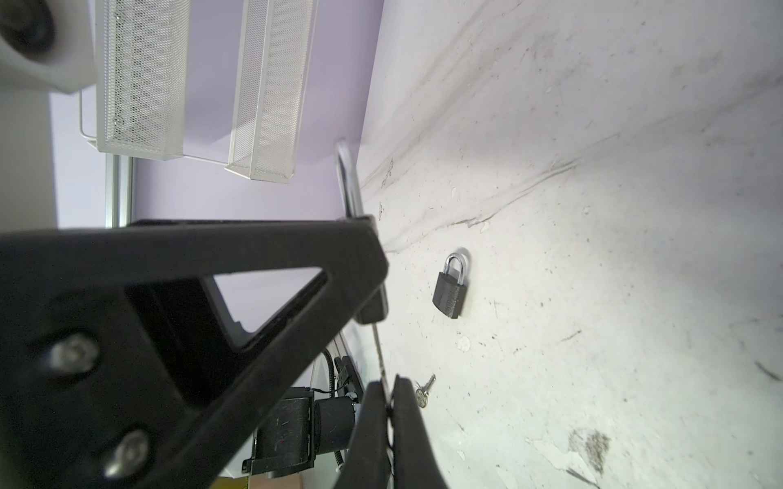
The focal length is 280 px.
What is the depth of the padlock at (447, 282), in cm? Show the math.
True size ≈ 2.8 cm
Opposite edges: (437, 280), (466, 288)
Apparent size = √((466 - 437)² + (288 - 280)²) = 30 px
Distance from the camera = focal length × true size / apparent size = 280 × 2.8 / 30 = 26.1 cm
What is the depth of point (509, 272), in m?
0.20
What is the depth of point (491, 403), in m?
0.20
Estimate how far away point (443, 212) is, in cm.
27.8
